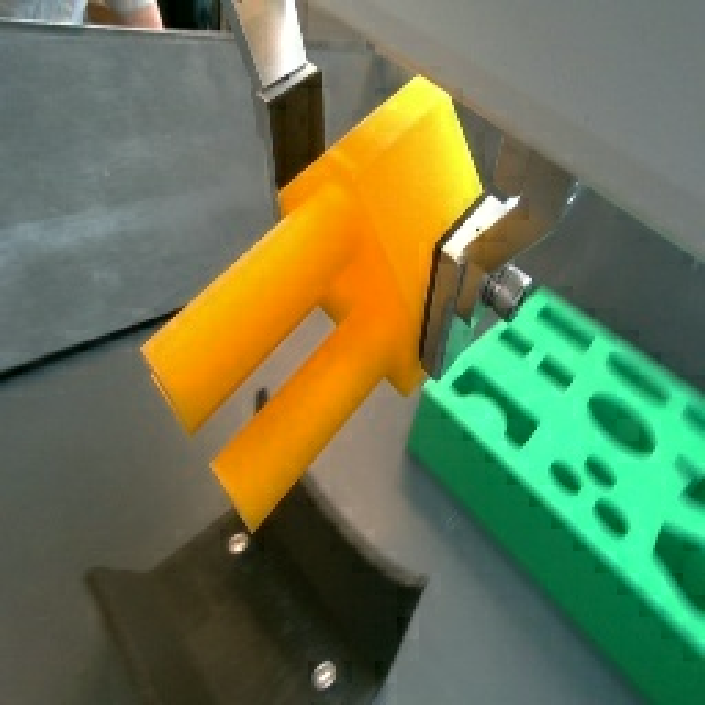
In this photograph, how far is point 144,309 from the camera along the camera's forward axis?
372 millimetres

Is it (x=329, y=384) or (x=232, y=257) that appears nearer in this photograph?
(x=329, y=384)

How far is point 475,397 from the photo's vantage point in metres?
0.33

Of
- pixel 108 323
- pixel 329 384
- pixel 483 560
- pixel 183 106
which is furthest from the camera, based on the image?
pixel 183 106

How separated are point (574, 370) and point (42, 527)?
41.0 centimetres

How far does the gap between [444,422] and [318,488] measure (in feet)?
0.40

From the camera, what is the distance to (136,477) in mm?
283

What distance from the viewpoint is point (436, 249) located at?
0.12 meters

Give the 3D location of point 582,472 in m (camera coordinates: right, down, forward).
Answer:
(0.166, 0.063, 0.298)

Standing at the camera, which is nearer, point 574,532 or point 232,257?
point 574,532

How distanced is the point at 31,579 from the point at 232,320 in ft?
0.69

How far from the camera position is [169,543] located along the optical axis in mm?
260

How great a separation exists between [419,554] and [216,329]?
0.23m

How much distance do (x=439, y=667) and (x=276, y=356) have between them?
228 millimetres

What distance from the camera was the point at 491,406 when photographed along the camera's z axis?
0.33 m

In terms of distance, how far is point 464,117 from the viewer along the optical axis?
587 mm

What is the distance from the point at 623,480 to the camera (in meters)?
0.30

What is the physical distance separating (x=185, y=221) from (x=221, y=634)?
0.29 meters

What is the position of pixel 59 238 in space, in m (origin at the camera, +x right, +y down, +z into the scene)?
(-0.228, -0.068, 0.340)

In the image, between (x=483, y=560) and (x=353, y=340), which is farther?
(x=483, y=560)

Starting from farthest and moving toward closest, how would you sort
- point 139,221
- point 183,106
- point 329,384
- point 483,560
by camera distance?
point 183,106 > point 139,221 > point 483,560 > point 329,384

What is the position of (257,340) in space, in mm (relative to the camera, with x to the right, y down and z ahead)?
(-23, -2, 113)

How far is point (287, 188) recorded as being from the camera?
0.450 ft
